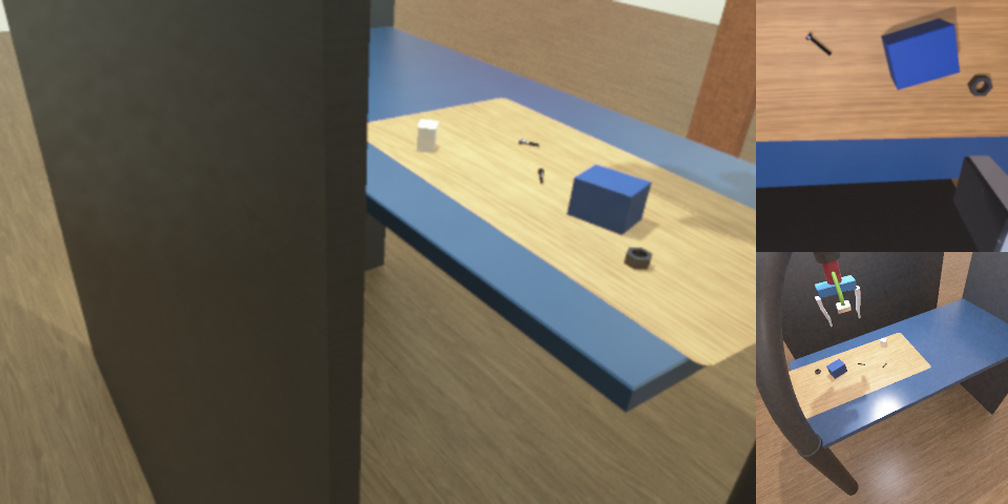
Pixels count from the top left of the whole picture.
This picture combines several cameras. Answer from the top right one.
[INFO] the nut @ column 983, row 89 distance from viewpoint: 39.0 centimeters
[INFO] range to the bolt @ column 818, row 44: 32.6 centimeters
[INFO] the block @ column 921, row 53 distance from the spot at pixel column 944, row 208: 59.1 centimeters
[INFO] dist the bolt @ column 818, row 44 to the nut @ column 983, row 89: 23.1 centimeters
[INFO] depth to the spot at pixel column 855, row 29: 33.1 centimeters
